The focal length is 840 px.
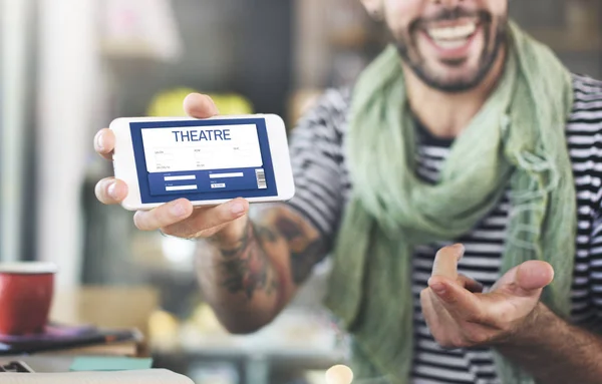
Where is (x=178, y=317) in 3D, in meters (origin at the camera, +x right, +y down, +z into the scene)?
(-0.35, 0.35, 2.35)

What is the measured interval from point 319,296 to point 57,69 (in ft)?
4.10

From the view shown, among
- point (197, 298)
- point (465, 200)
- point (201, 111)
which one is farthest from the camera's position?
point (197, 298)

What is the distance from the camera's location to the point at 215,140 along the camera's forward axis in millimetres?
809

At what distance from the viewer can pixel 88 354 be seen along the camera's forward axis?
0.88 meters

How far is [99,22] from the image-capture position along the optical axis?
278cm

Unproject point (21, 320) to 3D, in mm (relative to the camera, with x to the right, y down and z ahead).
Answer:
(-302, 139, 903)

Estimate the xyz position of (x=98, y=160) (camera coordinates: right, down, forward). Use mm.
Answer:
(-632, -97, 2617)

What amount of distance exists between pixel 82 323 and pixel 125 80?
2.00m

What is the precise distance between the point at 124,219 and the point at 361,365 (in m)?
1.57

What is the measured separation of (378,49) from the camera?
2.76 metres

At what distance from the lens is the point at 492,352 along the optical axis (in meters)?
1.01

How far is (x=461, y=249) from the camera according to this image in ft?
2.70

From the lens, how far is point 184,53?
308 centimetres

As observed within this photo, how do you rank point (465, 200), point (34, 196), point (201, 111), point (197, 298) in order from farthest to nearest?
point (34, 196) → point (197, 298) → point (465, 200) → point (201, 111)

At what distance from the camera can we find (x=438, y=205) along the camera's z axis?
1053 millimetres

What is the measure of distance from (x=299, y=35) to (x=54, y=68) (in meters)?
0.85

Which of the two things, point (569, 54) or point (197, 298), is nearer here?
point (197, 298)

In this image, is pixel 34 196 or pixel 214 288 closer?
pixel 214 288

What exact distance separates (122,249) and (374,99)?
165cm

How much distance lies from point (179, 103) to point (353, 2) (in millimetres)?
674

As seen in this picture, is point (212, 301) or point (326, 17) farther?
point (326, 17)

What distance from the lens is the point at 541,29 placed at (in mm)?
2764
